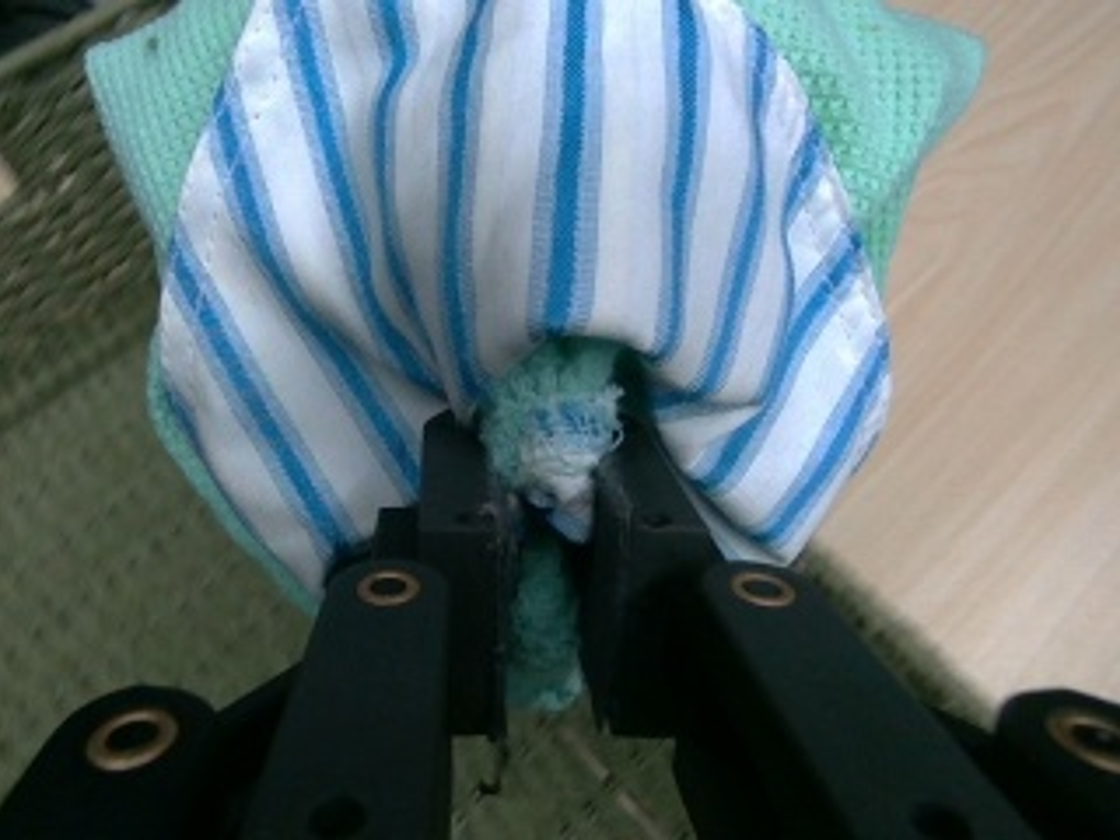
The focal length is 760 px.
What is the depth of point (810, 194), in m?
0.095
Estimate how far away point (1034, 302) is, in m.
0.333
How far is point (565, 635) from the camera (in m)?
0.094
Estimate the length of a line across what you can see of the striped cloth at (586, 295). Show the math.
Actual span ≈ 9.2 cm
Edge pixels: (162, 295), (876, 295)
Apparent span = 876 - 162 = 714 px
